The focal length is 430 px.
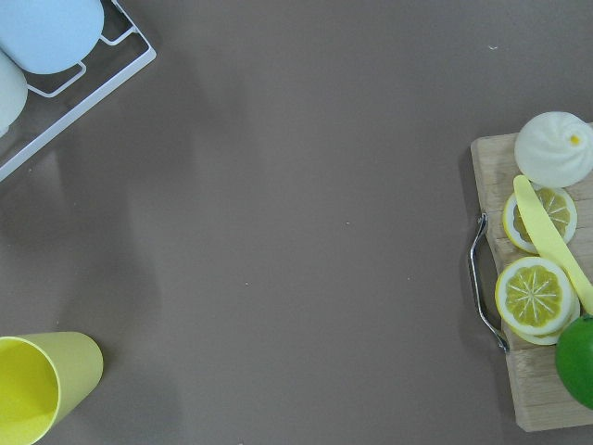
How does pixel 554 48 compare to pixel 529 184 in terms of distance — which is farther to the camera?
pixel 554 48

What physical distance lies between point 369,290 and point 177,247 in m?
0.168

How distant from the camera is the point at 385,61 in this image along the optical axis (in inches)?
14.87

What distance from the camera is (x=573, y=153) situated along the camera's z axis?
1.024 ft

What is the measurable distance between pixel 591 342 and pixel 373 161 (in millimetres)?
207

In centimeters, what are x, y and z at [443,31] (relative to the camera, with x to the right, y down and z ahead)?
(12.9, -17.0, 37.8)

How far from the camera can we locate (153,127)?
1.251 ft

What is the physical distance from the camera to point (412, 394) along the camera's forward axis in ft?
1.163

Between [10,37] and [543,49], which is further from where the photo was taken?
[543,49]

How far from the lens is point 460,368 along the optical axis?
0.355 meters

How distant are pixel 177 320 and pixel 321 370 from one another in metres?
0.129

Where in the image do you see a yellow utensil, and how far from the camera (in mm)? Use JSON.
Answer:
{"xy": [546, 232], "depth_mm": 336}

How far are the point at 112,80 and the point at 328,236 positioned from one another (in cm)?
23.3

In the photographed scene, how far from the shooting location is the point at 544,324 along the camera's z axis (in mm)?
324

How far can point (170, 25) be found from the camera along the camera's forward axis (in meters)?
0.388

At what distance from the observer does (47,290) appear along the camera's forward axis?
373 mm

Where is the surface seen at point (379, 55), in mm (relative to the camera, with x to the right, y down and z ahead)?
(72, -149, 378)

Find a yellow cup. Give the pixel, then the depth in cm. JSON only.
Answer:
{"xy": [43, 385], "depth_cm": 35.4}
